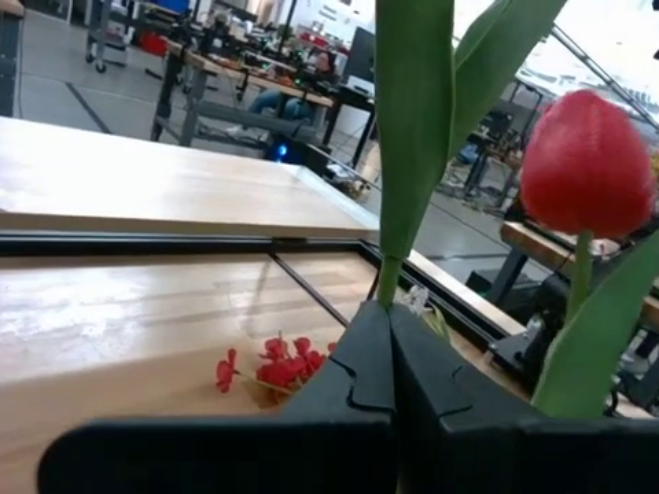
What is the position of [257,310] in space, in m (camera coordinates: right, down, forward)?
(-0.086, 0.077, 0.539)

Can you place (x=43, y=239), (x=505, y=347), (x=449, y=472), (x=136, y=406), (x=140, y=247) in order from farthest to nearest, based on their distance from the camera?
(x=505, y=347) → (x=140, y=247) → (x=43, y=239) → (x=136, y=406) → (x=449, y=472)

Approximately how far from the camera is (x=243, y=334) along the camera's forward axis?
488 millimetres

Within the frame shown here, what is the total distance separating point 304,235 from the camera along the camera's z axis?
1.389 ft

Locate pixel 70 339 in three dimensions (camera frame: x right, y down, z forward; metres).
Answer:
(-0.226, 0.081, 0.396)

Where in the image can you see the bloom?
(586, 163)

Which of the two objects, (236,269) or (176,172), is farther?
(236,269)

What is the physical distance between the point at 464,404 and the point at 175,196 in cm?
35.4

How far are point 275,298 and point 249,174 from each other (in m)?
0.163

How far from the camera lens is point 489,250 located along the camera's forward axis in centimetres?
418.2

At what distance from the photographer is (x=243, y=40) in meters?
3.529

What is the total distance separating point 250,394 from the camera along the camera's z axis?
409 mm

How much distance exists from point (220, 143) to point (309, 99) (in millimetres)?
835

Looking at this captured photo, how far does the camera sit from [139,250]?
22.08 inches

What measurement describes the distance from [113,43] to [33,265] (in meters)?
5.300

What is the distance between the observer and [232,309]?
522mm

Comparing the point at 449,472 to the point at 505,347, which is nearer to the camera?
the point at 449,472

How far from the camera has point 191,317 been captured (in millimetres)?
482
